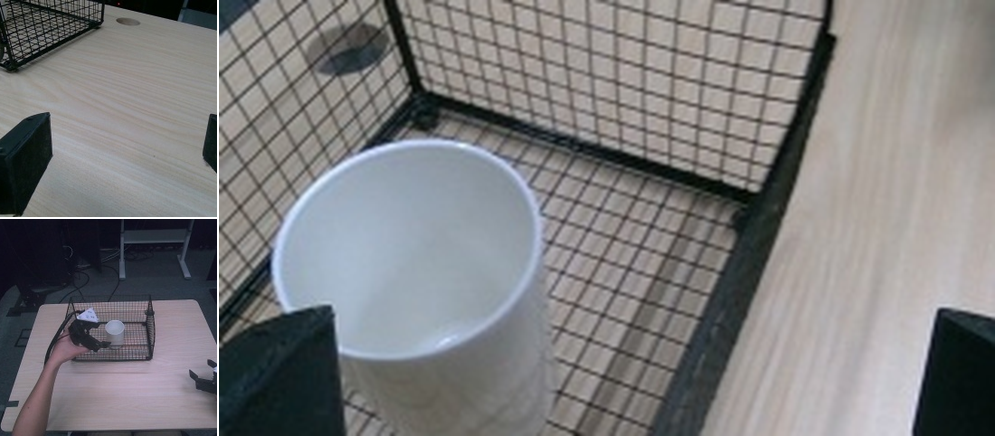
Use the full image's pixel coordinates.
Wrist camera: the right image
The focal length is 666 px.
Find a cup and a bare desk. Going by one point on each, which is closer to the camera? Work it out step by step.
Cup: at (421, 300), depth ≈ 25.9 cm
Bare desk: at (902, 202), depth ≈ 31.3 cm
Compare the depths: 25.9 < 31.3
Answer: cup
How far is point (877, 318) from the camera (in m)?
0.281
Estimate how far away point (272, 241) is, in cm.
32.0
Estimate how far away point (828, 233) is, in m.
0.306
